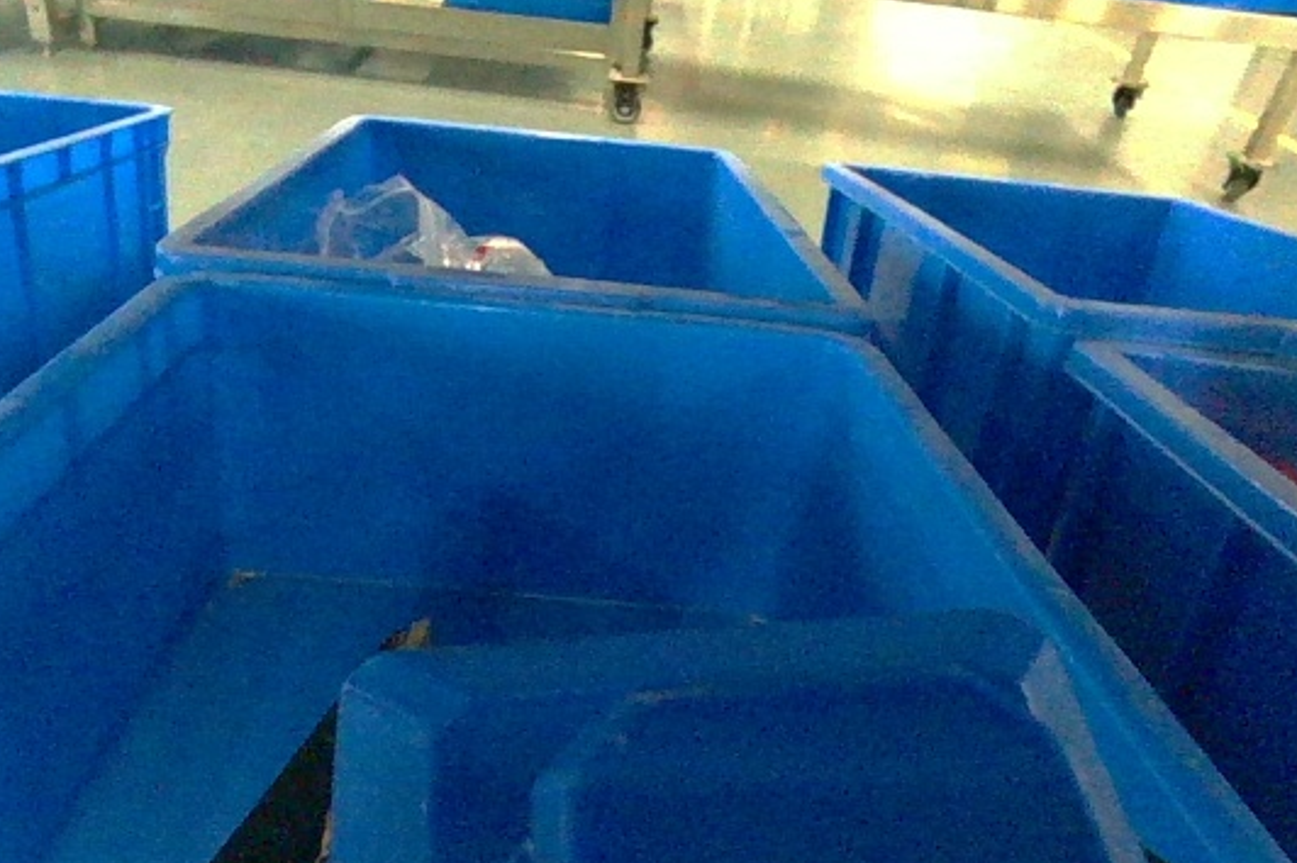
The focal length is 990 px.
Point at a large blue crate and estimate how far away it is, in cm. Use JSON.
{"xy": [705, 247], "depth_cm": 88.8}
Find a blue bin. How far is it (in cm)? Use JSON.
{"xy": [981, 274], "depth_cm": 55.4}
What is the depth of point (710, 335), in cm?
45.4
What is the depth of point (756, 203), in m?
0.710
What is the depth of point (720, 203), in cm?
84.9
